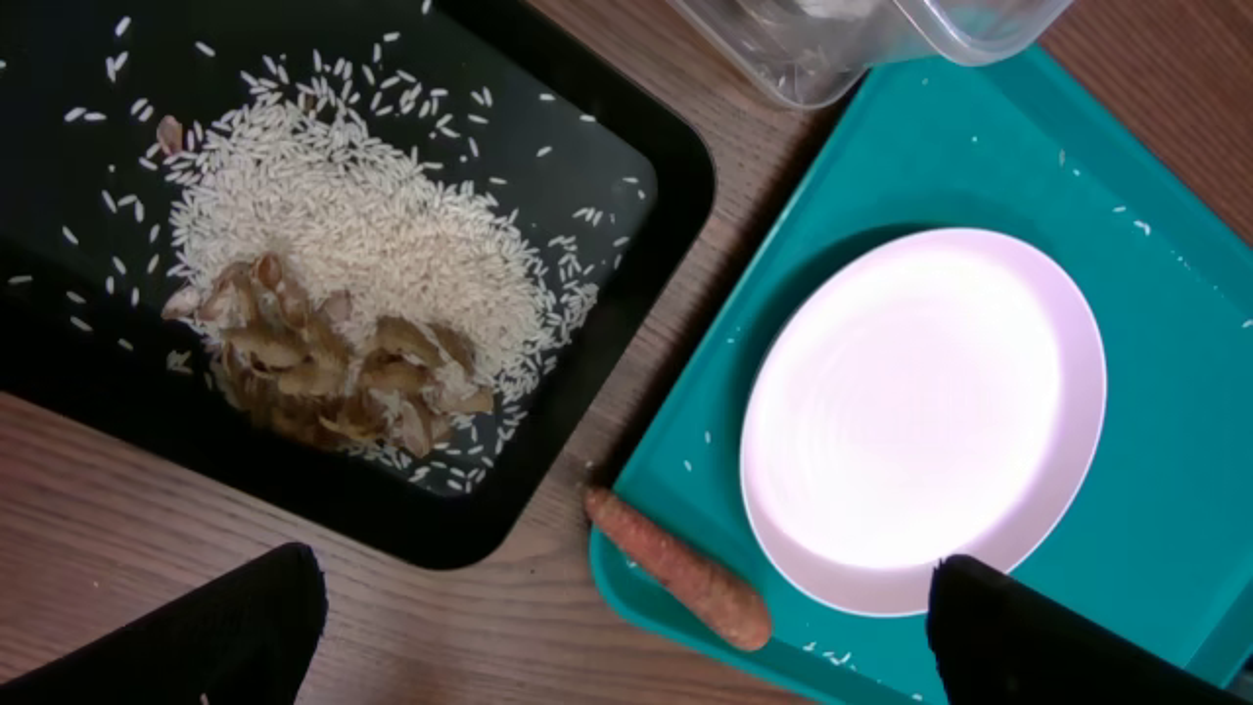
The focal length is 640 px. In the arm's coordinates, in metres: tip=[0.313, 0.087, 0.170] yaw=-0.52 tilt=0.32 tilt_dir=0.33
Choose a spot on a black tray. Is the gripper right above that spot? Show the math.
Black tray: at (484, 40)
Spot straight below the gripper: (535, 344)
Offset right in the picture ≈ -0.017 m
Offset up in the picture ≈ 0.116 m
Picture right, in the arm's axes = (cos(yaw), sin(yaw)) = (cos(-0.52), sin(-0.52)) = (0.868, -0.497)
Picture up, in the arm's axes = (-sin(yaw), cos(yaw)) = (0.497, 0.868)
Move = offset right · picture right + offset up · picture up = -0.017 · (0.868, -0.497) + 0.116 · (0.497, 0.868) = (0.043, 0.109) m
Goal = tip + move = (0.313, 0.087) + (0.043, 0.109) = (0.356, 0.196) m
Length of the move = √(0.043² + 0.109²) = 0.117 m
Lined up (within 0.02 m)? 0.117 ≥ 0.02, so no
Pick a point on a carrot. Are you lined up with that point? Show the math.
Carrot: at (719, 598)
Spot straight below the gripper: (535, 344)
Offset right in the picture ≈ 0.075 m
Offset up in the picture ≈ -0.110 m
Picture right, in the arm's axes = (cos(yaw), sin(yaw)) = (cos(-0.52), sin(-0.52)) = (0.868, -0.497)
Picture up, in the arm's axes = (-sin(yaw), cos(yaw)) = (0.497, 0.868)
Move = offset right · picture right + offset up · picture up = 0.075 · (0.868, -0.497) + (-0.110) · (0.497, 0.868) = (0.010, -0.133) m
Goal = tip + move = (0.313, 0.087) + (0.010, -0.133) = (0.323, -0.046) m
Length of the move = √(0.010² + (-0.133)²) = 0.133 m
Lined up (within 0.02 m)? 0.133 ≥ 0.02, so no
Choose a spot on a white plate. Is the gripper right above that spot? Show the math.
White plate: at (925, 420)
Spot straight below the gripper: (535, 344)
Offset right in the picture ≈ 0.183 m
Offset up in the picture ≈ -0.042 m
Picture right, in the arm's axes = (cos(yaw), sin(yaw)) = (cos(-0.52), sin(-0.52)) = (0.868, -0.497)
Picture up, in the arm's axes = (-sin(yaw), cos(yaw)) = (0.497, 0.868)
Move = offset right · picture right + offset up · picture up = 0.183 · (0.868, -0.497) + (-0.042) · (0.497, 0.868) = (0.138, -0.127) m
Goal = tip + move = (0.313, 0.087) + (0.138, -0.127) = (0.451, -0.040) m
Length of the move = √(0.138² + (-0.127)²) = 0.188 m
Lined up (within 0.02 m)? 0.188 ≥ 0.02, so no
